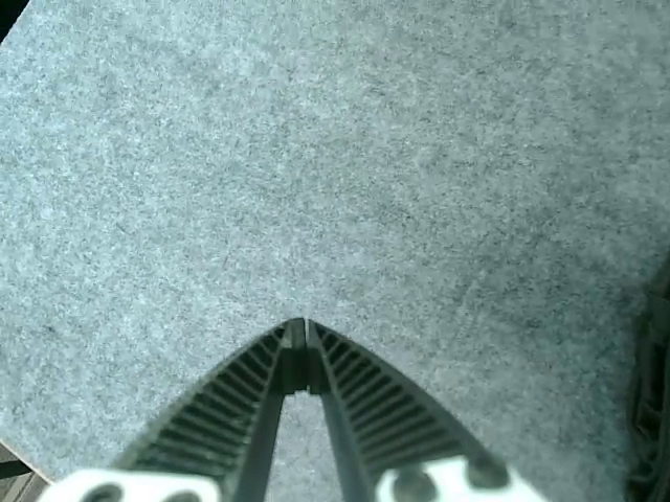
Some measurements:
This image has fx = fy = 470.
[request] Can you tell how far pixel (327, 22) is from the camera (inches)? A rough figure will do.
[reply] 12 inches
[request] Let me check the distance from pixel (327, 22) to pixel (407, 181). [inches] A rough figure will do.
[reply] 5 inches
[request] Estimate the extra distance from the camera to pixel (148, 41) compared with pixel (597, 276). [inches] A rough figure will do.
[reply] 2 inches
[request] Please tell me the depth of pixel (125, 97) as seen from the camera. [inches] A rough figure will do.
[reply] 13 inches
